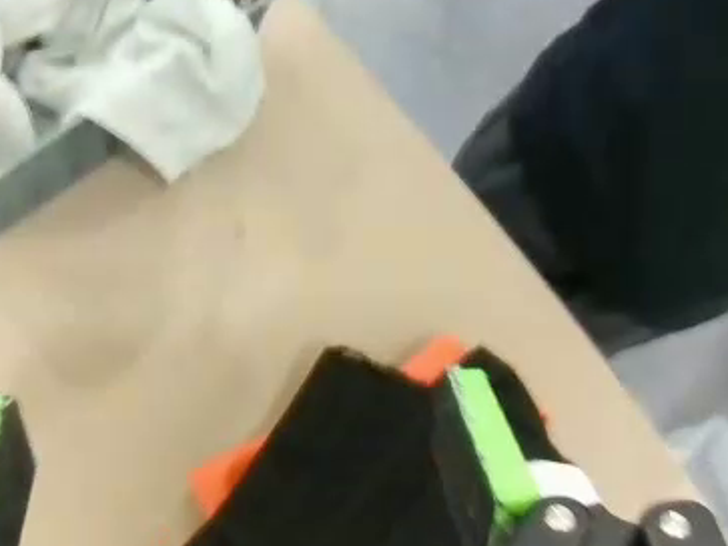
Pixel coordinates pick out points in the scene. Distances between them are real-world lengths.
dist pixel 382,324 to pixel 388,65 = 47 inches.
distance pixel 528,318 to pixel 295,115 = 11 inches.
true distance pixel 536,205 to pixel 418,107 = 36 inches.
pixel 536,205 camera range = 31 inches.
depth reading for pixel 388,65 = 65 inches.
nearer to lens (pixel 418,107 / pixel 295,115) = Pixel 295,115.
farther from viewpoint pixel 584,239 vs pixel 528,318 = Pixel 584,239.
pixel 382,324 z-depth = 23 inches.
